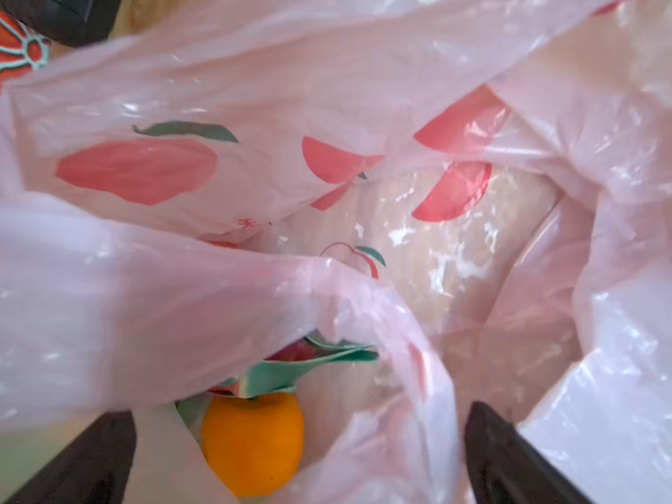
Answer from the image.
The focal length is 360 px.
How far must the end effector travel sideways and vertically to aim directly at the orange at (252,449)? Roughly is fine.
0.03 metres left, 0.14 metres down

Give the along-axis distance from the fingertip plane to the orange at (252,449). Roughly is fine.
approx. 0.08 metres

